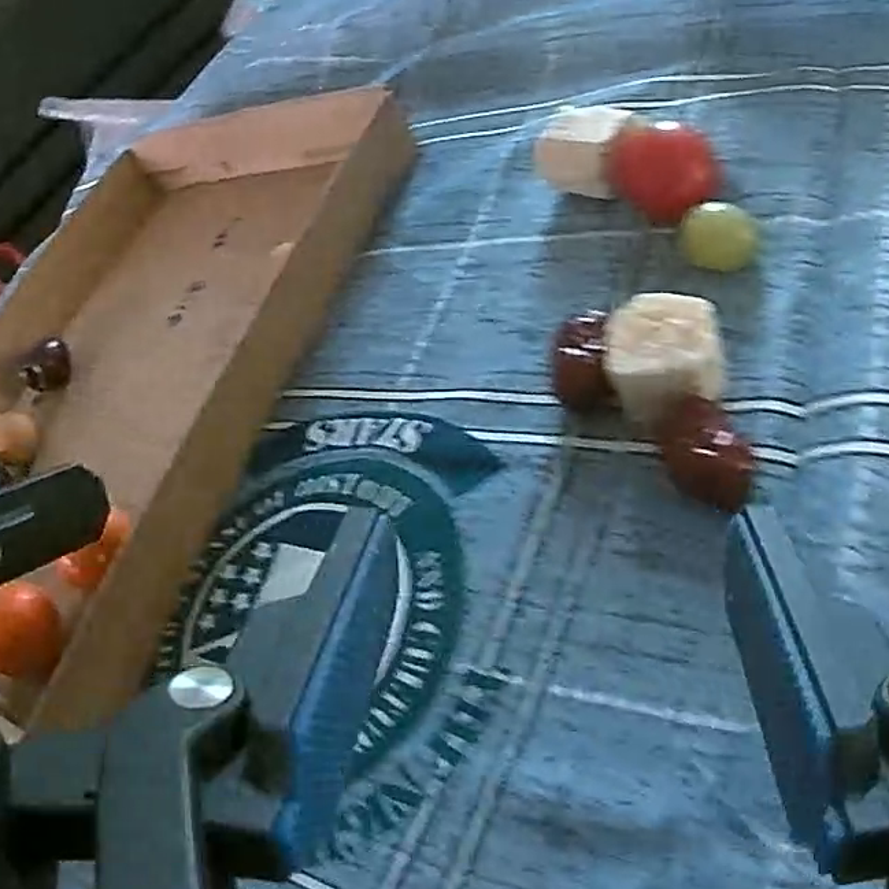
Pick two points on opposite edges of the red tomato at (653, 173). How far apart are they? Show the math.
Physical size: about 3.4 cm
Edges: (620, 196), (706, 137)
Size in pixels = sqrt((706 - 620)^2 + (196 - 137)^2) = 104 px
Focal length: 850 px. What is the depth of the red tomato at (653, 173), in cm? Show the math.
Depth = focal length * physical size / size in pixels = 850 * 3.4 / 104 = 27.8 cm
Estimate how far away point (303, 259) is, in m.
0.296
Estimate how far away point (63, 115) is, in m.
0.864
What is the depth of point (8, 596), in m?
0.236
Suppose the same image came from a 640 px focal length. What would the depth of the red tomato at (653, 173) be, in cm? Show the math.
Depth = focal length * physical size / size in pixels = 640 * 3.4 / 104 = 20.9 cm
